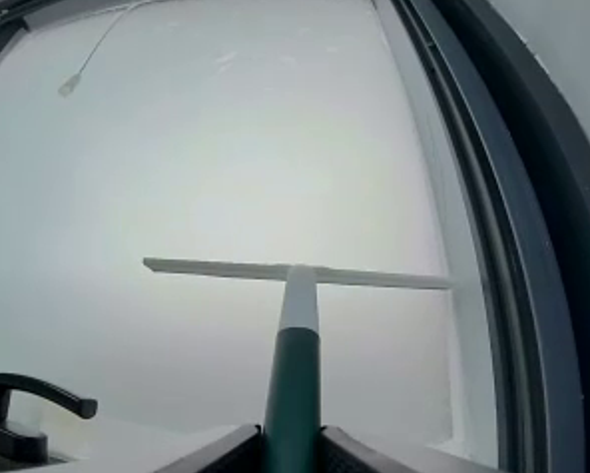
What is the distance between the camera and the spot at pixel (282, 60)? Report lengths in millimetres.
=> 394 mm.
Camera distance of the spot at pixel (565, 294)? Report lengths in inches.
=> 6.0 in.
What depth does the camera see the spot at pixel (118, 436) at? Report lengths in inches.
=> 6.9 in.
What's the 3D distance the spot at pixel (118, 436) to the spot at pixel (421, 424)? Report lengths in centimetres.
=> 23.3 cm.
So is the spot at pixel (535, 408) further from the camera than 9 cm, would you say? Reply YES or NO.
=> YES.
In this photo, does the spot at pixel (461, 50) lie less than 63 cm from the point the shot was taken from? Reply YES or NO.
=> YES.
